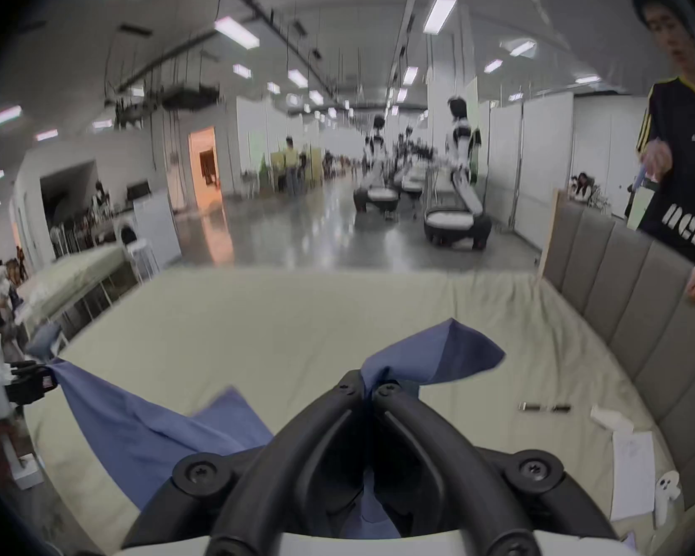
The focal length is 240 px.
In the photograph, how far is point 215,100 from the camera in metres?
5.120

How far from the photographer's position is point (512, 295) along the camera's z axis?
2.346 ft

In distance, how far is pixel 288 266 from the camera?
7.206ft

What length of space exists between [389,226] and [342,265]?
4.220 ft

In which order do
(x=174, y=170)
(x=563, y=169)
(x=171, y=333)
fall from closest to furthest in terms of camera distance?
(x=171, y=333) < (x=563, y=169) < (x=174, y=170)

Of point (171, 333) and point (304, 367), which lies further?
point (171, 333)

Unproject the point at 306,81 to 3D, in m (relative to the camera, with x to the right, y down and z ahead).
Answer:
(-1.442, -6.226, 5.838)

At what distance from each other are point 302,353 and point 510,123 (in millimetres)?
3724

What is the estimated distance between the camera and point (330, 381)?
49.4 cm

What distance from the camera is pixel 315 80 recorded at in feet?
19.346

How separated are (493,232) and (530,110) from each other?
68.50 inches

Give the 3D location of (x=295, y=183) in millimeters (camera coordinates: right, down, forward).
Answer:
(-1402, -2499, 5914)

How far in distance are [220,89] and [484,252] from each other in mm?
8489

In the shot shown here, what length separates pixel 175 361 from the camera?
53.3 centimetres

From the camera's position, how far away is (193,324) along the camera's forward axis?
0.683 meters

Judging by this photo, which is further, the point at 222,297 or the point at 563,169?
the point at 563,169

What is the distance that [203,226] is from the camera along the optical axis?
405.4 cm

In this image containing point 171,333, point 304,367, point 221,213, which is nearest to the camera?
point 304,367

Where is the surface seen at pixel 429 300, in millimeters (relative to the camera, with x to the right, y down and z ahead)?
(268, 75, 747)

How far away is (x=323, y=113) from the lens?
21.181 ft

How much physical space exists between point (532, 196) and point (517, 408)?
285.3cm

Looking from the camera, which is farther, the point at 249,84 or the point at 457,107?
the point at 249,84

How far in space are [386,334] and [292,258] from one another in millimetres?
1910
